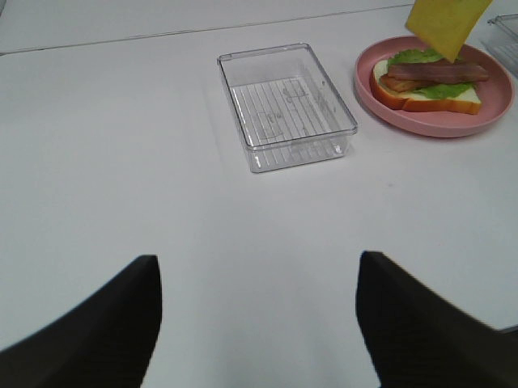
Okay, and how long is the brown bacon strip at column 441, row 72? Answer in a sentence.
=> Tip to tip, the brown bacon strip at column 441, row 72 measures about 0.137 m.
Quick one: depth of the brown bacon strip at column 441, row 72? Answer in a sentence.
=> From where the picture was taken, the brown bacon strip at column 441, row 72 is about 0.544 m away.
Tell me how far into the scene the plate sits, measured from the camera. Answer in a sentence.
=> Along the camera's viewing axis, the plate is 0.554 m out.
